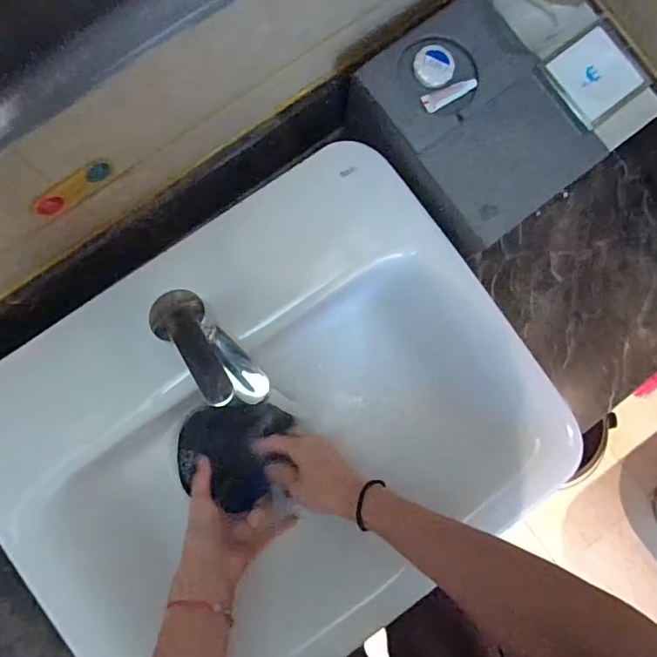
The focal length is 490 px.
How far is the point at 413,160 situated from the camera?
50.9 cm

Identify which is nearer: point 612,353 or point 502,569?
point 502,569

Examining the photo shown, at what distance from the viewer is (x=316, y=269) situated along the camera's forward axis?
1.847ft

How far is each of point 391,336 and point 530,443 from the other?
193mm

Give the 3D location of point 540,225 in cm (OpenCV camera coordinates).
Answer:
(27.4, -13.3, 62.9)

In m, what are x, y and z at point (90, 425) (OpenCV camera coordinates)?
(-0.250, 0.102, 0.510)

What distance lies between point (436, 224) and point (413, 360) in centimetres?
16.1

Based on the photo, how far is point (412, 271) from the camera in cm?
55.8

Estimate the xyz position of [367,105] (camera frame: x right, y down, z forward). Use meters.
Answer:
(0.041, -0.235, 0.515)

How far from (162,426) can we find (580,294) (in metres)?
0.551

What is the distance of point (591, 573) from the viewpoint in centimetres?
118.7

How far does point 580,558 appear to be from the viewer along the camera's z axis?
1.193 m

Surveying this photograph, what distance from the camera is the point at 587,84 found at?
19.90 inches

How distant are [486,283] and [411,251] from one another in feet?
0.461

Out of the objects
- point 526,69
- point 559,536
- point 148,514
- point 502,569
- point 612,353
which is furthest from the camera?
point 559,536

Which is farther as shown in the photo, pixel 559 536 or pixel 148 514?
pixel 559 536

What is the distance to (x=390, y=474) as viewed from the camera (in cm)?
59.8

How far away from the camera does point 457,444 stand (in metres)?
0.562

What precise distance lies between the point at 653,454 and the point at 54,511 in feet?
4.460

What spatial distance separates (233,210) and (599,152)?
1.294 ft

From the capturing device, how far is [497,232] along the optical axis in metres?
0.517

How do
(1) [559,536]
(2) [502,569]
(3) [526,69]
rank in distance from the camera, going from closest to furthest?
(2) [502,569]
(3) [526,69]
(1) [559,536]

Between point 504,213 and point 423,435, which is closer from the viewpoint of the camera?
point 504,213
